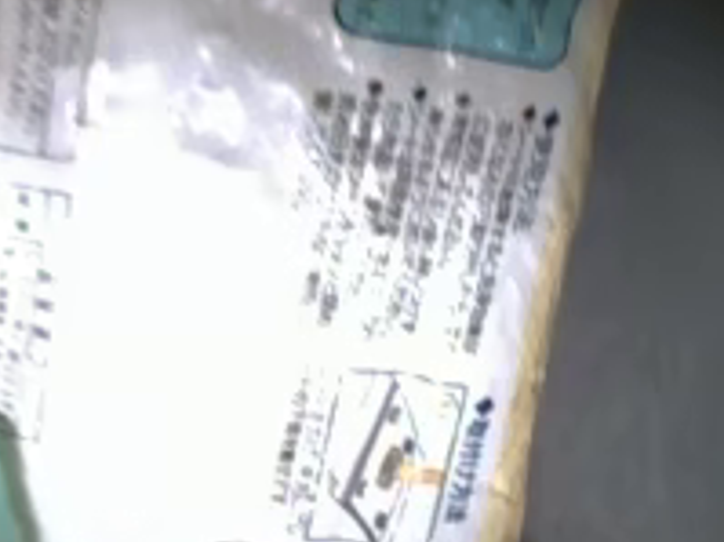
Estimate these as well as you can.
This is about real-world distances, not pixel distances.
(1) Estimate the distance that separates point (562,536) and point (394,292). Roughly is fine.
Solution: The distance is about 6 centimetres.
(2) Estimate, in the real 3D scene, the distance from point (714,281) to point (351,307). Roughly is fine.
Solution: Looks like 6 centimetres.
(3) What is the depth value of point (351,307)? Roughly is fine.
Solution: The depth is 17 centimetres.
